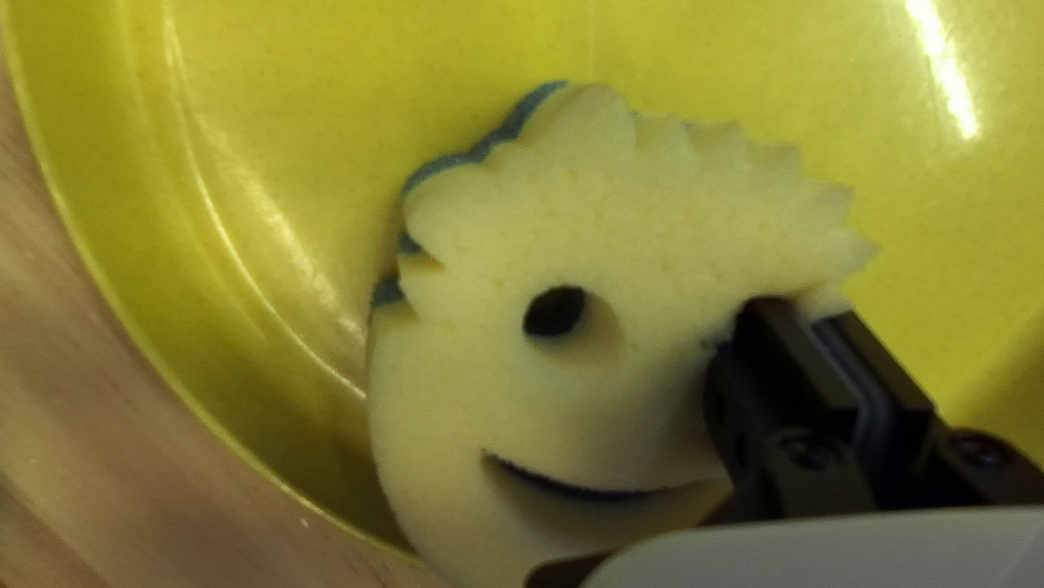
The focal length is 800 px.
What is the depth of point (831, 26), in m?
0.164
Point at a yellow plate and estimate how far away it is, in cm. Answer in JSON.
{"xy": [250, 71], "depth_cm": 15.9}
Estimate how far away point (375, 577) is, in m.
0.205
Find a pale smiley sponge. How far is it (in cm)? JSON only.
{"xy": [616, 218], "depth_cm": 13.9}
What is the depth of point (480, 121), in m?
0.166
